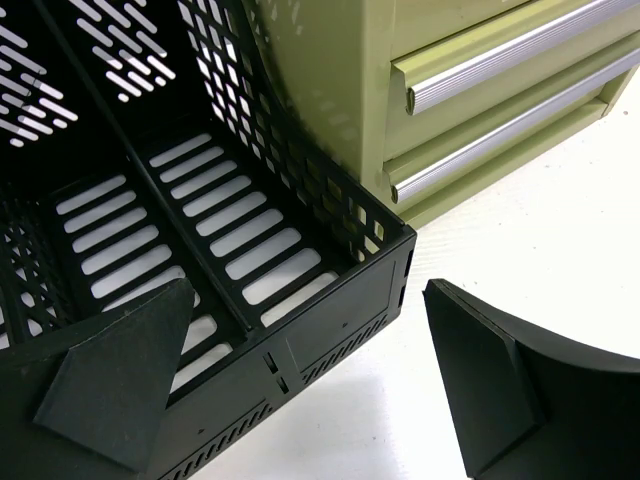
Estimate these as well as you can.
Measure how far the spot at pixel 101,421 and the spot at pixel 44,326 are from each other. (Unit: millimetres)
137 mm
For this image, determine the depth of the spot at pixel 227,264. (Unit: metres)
0.272 m
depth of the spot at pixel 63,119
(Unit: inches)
11.4 in
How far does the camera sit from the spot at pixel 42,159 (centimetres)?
30.0 cm
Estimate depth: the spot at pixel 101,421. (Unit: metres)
0.090 m
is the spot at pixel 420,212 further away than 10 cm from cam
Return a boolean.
true
